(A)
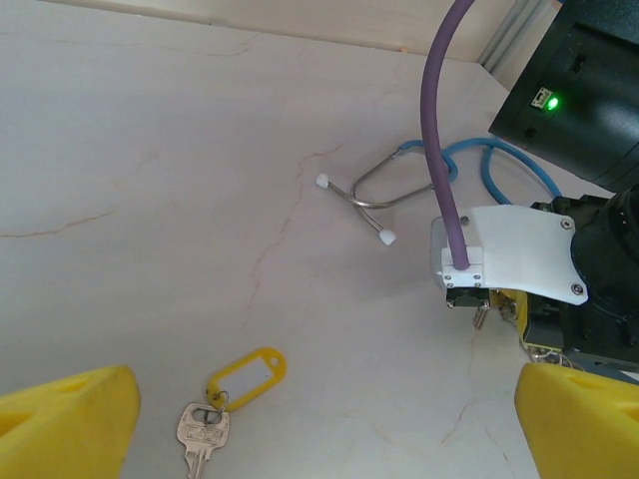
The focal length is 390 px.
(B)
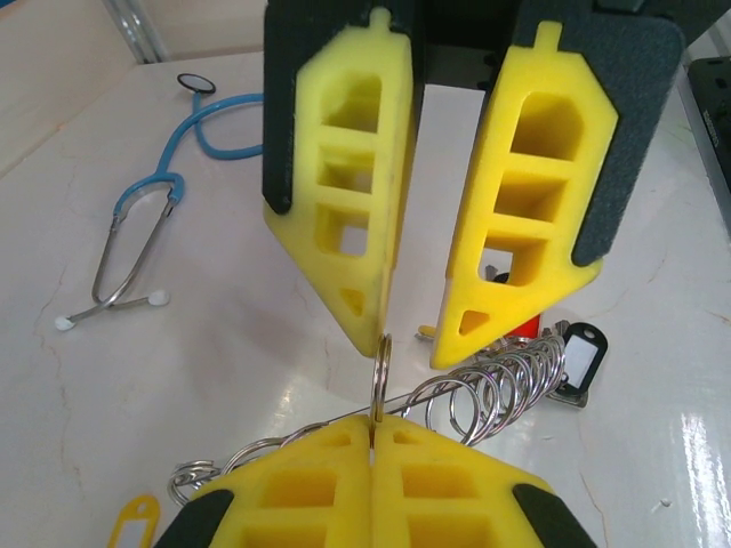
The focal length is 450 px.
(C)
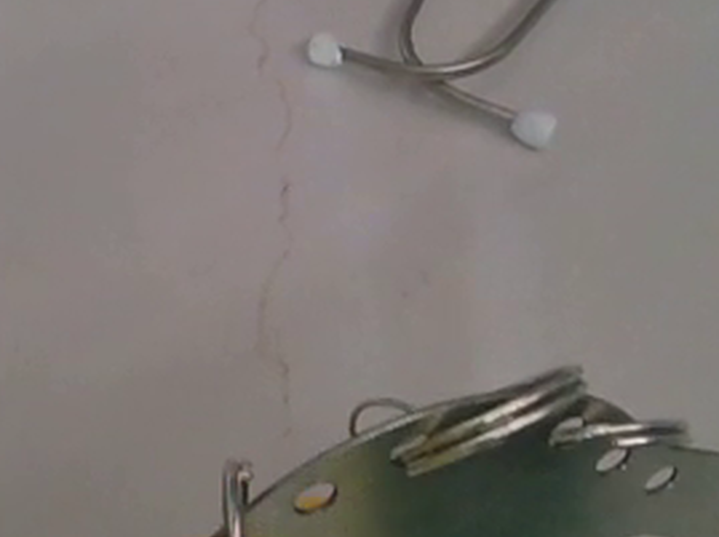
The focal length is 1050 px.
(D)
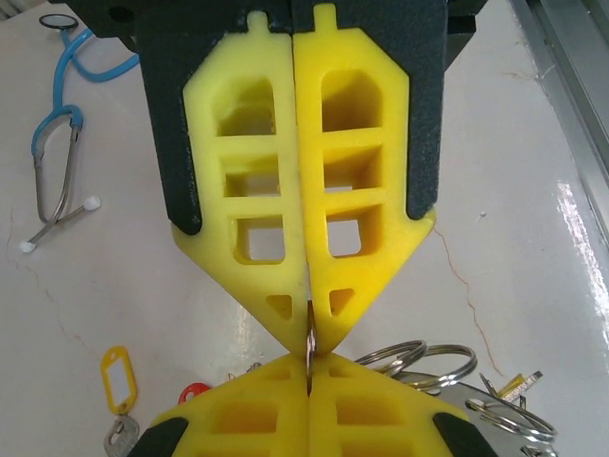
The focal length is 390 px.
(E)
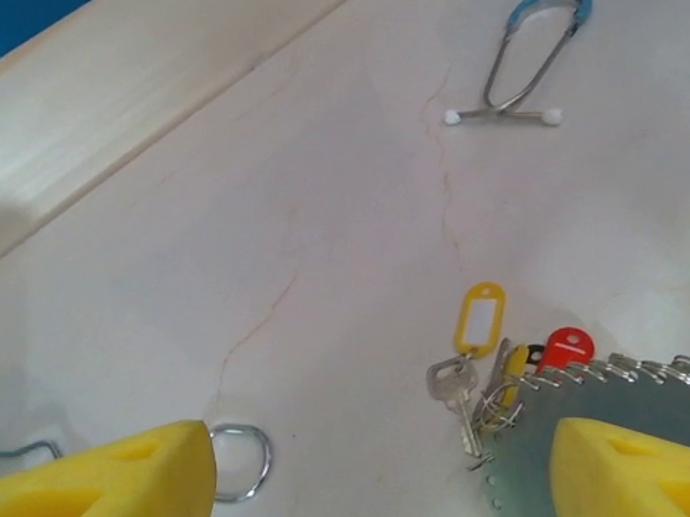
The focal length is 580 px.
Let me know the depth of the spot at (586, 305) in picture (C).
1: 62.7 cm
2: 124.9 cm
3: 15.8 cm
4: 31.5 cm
4
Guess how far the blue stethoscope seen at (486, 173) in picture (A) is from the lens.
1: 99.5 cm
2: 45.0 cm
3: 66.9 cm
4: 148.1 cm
2
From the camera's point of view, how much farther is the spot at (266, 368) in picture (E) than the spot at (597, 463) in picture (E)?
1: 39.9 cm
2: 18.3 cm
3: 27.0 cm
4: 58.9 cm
3
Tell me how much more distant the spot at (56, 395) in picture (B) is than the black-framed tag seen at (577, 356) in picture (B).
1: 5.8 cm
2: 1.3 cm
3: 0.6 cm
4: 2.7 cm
1
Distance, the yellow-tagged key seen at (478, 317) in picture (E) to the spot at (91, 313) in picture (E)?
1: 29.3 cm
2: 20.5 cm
1
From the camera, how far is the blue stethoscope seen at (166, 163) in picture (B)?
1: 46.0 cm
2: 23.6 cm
1
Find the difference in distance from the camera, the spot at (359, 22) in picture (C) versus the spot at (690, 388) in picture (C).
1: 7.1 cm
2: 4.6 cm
1
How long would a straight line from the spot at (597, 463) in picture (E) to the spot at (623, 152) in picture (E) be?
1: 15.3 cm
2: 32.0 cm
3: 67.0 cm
2
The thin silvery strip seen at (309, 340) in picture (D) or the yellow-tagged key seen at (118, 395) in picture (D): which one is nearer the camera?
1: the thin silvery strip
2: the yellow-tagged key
1
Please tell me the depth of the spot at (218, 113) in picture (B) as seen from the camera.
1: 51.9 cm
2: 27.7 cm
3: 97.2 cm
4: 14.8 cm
1
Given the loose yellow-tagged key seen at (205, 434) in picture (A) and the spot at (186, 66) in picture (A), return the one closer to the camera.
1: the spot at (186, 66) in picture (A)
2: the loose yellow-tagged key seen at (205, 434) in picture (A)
2
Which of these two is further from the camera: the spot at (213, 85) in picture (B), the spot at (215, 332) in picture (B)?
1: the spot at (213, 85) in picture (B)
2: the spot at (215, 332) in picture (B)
1
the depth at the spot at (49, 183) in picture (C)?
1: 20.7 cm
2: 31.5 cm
2
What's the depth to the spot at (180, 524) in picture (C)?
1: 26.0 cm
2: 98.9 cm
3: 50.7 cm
1
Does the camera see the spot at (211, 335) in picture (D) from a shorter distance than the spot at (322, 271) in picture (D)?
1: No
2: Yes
1
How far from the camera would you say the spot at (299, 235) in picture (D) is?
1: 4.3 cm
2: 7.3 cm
2
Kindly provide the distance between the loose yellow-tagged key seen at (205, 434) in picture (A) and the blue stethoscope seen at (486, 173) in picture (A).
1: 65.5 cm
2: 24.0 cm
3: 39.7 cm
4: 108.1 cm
3
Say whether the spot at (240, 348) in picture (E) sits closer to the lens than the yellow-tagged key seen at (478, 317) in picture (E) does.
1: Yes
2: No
2
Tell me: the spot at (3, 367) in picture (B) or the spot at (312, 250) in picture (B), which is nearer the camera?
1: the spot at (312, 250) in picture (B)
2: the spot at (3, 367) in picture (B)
1
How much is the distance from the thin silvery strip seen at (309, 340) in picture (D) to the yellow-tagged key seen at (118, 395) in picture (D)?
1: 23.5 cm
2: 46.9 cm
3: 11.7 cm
1
